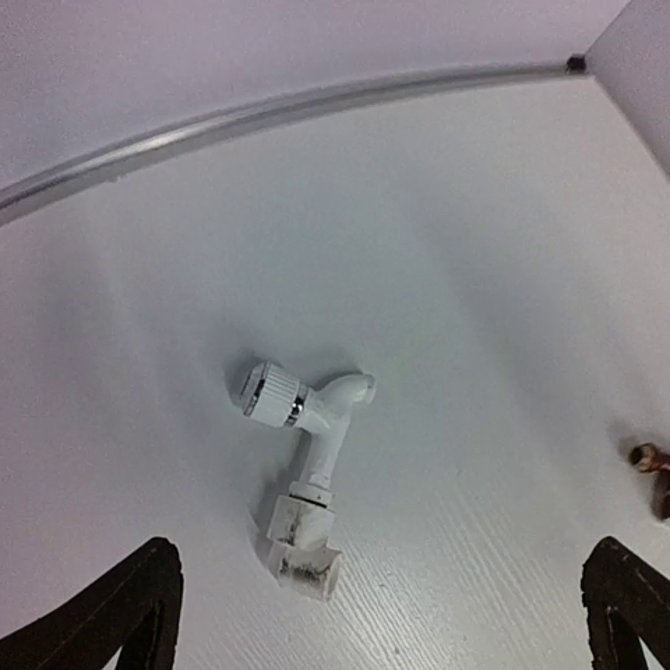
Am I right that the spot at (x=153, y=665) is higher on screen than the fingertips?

No.

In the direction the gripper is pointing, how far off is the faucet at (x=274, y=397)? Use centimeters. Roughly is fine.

Approx. 17 centimetres.

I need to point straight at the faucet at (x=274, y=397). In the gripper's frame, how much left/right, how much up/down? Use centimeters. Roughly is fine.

7 centimetres to the left; 7 centimetres down.

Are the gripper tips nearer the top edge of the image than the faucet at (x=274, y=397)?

No.

